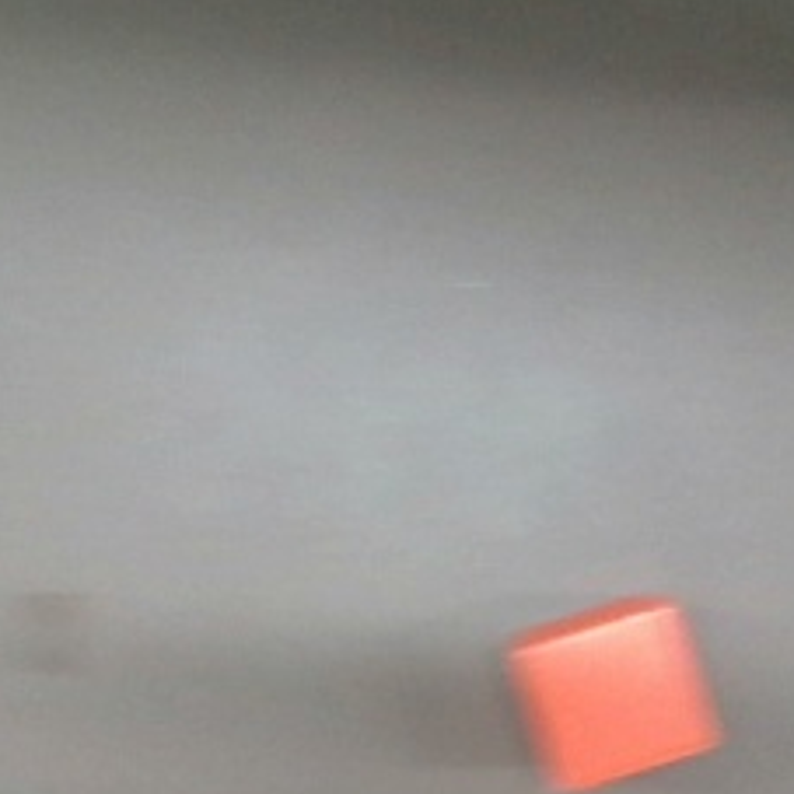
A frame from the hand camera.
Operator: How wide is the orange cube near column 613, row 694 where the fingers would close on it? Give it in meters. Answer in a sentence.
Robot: The span of the orange cube near column 613, row 694 from edge to edge is 0.06 meters.
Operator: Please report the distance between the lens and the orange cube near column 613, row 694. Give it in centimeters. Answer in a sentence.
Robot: From the lens, the orange cube near column 613, row 694 is about 43 centimeters away.
